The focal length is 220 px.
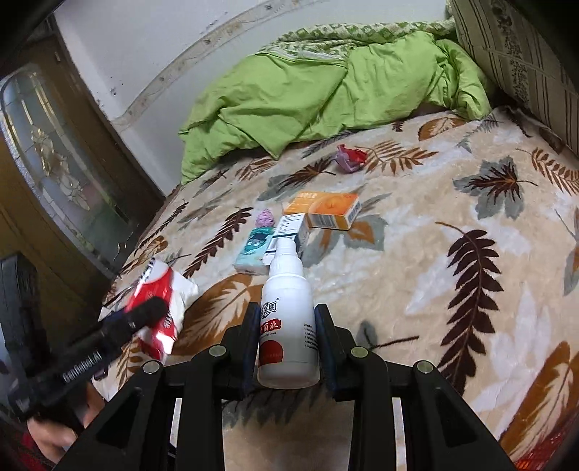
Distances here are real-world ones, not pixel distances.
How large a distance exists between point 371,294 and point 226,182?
0.504 meters

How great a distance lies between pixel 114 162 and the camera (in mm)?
836

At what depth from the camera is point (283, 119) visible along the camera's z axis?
0.506 m

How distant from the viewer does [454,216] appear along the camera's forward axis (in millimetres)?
201

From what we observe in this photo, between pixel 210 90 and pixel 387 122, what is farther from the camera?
pixel 210 90

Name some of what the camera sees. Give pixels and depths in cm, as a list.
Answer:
- carton [155,289]: 16.8 cm
- white spray bottle [288,315]: 10.2 cm
- orange box [324,210]: 28.2 cm
- small purple wrapper [266,217]: 34.1 cm
- teal packet [253,250]: 29.0 cm

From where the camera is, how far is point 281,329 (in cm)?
9.7

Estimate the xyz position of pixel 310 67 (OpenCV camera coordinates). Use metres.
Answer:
(0.069, -0.509, 0.461)

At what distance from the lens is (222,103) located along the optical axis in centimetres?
52.8

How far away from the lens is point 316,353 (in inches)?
3.79

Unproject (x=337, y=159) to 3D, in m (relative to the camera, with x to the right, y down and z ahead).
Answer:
(0.091, -0.161, 0.364)

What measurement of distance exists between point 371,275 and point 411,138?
13.40 inches

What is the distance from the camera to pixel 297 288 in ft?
0.375

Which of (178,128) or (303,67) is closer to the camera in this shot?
(303,67)

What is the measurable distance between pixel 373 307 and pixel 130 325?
7.96 inches

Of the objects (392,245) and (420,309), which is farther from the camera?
(392,245)

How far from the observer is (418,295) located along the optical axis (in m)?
0.169

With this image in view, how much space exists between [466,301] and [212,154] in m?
0.708
